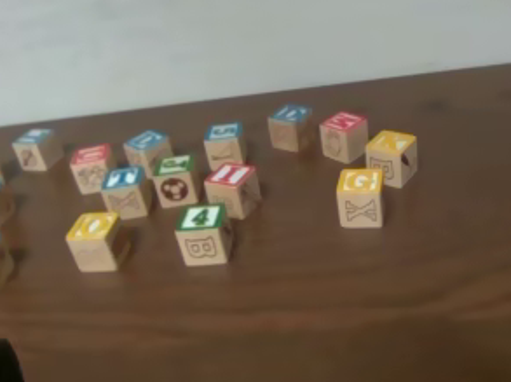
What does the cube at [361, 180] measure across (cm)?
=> 3.0
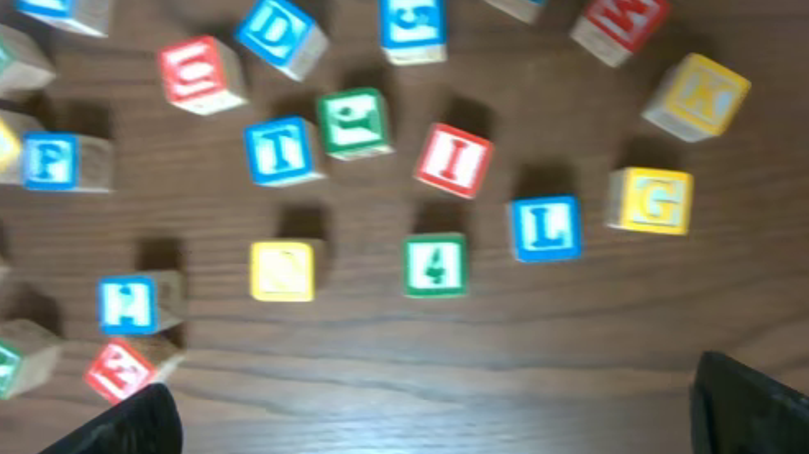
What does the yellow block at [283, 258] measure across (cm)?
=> 3.4
